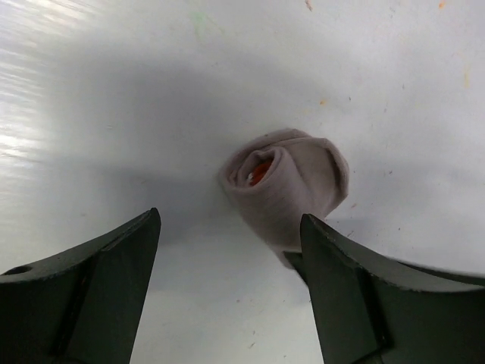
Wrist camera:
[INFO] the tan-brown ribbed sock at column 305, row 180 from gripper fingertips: 2.3 in
